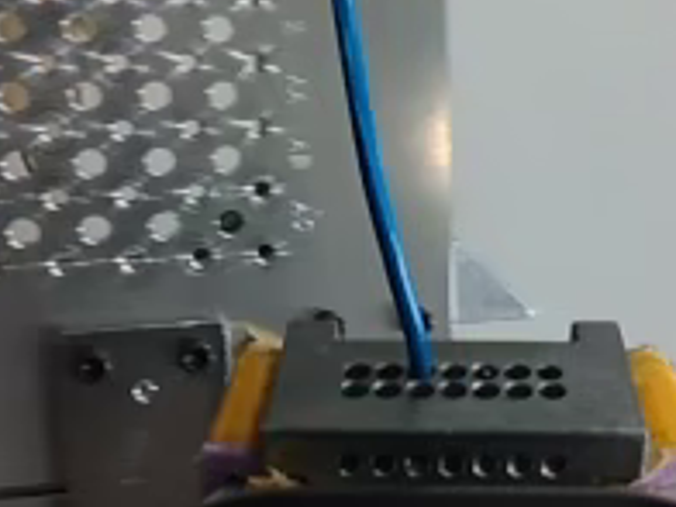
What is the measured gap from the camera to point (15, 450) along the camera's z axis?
0.329m

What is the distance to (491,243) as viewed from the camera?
1.208 feet

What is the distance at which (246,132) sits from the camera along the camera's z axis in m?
0.325

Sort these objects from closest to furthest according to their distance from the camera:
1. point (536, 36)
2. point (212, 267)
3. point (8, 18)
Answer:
point (8, 18), point (212, 267), point (536, 36)

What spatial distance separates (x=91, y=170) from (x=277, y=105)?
0.059m

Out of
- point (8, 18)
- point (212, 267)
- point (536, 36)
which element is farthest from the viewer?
point (536, 36)

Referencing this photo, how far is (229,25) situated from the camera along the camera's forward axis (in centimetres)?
32.0

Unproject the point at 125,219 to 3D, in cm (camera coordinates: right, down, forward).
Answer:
(-6.4, -1.1, 32.4)

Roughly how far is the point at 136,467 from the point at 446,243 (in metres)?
0.120

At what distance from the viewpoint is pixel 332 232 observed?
0.335 metres

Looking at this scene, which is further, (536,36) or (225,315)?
(536,36)

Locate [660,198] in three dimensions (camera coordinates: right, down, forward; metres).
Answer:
(0.121, -0.021, 0.379)

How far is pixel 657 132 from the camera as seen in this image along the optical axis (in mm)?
373

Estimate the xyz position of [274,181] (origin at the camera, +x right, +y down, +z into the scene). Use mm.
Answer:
(-20, -23, 329)

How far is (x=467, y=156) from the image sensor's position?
0.362 m

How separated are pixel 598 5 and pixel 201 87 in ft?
0.470

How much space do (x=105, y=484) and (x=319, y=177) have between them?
11.5cm

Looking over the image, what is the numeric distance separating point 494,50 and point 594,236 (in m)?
0.079

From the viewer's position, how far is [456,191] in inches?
14.26

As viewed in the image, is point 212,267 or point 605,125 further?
point 605,125

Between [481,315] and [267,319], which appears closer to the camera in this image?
[267,319]

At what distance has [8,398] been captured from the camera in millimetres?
326
